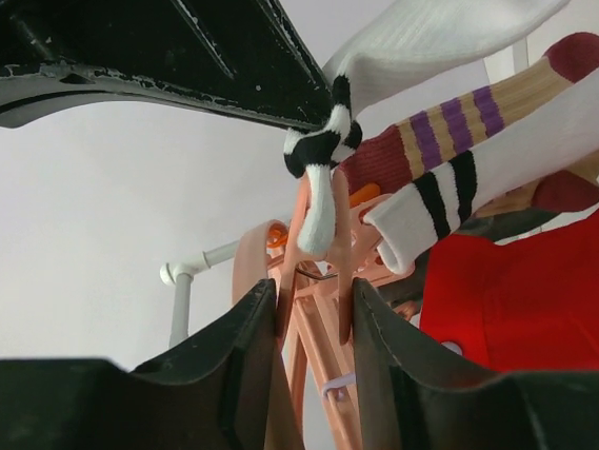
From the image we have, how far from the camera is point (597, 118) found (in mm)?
185

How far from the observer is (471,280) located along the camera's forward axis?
251mm

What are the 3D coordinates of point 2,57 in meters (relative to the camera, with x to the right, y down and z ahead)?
(-0.083, -0.047, 0.118)

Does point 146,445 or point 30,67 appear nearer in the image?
point 146,445

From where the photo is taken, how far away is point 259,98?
0.132m

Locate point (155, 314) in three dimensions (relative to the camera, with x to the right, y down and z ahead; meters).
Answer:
(-0.230, 0.143, 0.657)

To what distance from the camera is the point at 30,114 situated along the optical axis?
14.8cm

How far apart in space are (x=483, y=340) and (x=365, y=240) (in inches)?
4.29

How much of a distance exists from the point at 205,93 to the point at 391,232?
0.317 ft

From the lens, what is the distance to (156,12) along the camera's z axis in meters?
0.124

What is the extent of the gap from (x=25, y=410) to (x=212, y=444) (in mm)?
41

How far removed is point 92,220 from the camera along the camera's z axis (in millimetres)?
618

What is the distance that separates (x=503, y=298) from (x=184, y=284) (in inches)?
14.68

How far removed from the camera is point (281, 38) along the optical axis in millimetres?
130

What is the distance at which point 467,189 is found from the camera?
0.189 meters

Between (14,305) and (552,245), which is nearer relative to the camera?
(552,245)

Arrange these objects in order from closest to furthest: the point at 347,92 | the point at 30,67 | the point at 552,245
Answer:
1. the point at 30,67
2. the point at 347,92
3. the point at 552,245

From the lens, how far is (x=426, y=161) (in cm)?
25.0

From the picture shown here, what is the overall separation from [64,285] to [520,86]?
0.654 meters

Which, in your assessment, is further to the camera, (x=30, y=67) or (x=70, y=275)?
(x=70, y=275)

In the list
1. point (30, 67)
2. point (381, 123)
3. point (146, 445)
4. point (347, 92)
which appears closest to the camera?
point (146, 445)

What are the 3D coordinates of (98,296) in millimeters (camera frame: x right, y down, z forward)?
(-314, 112, 644)

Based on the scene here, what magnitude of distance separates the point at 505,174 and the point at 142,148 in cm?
53.1
